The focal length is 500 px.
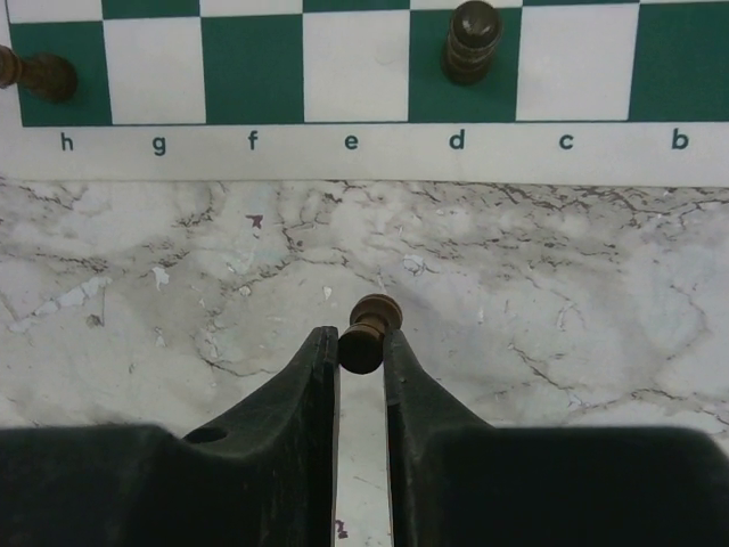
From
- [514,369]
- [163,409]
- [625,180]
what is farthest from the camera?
[163,409]

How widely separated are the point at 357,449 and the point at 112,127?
0.159 m

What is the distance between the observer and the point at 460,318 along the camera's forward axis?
0.187 meters

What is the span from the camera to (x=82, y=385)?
0.710ft

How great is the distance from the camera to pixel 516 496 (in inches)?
1.22

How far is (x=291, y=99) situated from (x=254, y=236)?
52mm

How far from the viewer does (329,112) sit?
0.177 meters

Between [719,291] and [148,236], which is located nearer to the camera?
[719,291]

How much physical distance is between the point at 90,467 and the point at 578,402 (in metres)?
0.188

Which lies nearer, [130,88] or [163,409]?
[130,88]

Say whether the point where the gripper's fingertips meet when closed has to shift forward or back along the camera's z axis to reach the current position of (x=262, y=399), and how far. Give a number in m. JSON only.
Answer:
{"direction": "back", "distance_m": 0.057}

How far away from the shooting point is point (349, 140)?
0.178m

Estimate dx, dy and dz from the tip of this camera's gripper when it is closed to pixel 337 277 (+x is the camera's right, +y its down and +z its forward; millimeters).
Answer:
(-10, -18, 41)

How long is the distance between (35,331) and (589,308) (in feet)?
0.743

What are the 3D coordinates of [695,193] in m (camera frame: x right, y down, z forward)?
(0.115, -0.028, 0.167)

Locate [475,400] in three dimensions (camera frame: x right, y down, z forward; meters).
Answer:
(0.044, 0.050, 0.193)

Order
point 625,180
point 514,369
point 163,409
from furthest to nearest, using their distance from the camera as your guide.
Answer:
point 163,409 → point 514,369 → point 625,180

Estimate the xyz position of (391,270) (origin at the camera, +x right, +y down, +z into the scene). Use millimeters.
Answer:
(10, -1, 187)

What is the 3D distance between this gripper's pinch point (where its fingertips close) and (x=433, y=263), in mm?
50

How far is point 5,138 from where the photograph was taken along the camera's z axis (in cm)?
19.6

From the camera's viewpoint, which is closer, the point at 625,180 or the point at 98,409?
the point at 625,180

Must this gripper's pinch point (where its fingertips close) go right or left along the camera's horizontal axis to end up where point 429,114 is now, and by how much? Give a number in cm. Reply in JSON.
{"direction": "right", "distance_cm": 2.3}

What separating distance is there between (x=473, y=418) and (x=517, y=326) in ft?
0.361

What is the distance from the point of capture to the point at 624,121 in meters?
0.164

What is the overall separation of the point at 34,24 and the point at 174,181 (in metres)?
0.076

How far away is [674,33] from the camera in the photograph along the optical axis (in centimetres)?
15.7

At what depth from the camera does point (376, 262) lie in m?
0.187
